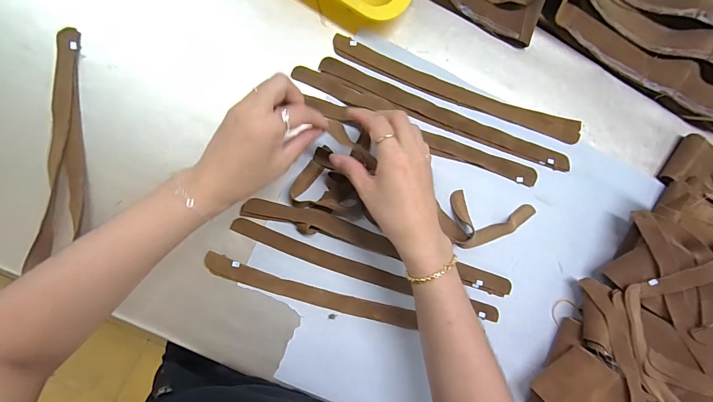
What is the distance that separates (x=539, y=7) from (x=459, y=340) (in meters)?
0.385

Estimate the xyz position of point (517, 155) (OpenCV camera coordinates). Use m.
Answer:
(0.196, -0.055, 0.421)

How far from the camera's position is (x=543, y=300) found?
41.9 centimetres

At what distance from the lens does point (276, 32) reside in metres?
0.398

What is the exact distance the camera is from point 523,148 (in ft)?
1.387

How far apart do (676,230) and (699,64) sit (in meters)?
0.214

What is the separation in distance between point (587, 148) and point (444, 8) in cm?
24.8

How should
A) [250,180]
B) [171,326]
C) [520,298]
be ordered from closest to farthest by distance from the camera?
[250,180], [171,326], [520,298]

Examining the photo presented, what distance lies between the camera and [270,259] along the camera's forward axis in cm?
38.4

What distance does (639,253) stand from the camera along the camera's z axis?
39.1 cm

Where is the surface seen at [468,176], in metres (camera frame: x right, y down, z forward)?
(0.133, -0.030, 0.413)

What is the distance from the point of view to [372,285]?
1.296 ft

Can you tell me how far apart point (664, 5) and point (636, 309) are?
1.209 ft

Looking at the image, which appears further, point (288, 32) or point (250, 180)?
point (288, 32)

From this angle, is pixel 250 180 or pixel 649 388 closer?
pixel 250 180

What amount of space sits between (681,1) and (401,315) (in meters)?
0.509

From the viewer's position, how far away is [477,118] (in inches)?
16.34

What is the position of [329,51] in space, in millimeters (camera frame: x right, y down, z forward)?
(-31, -173, 400)

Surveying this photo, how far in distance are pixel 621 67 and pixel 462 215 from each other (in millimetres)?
285

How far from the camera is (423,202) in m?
0.314

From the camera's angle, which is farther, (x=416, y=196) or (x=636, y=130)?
(x=636, y=130)

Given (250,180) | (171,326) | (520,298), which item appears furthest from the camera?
(520,298)

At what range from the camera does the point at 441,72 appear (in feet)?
1.368
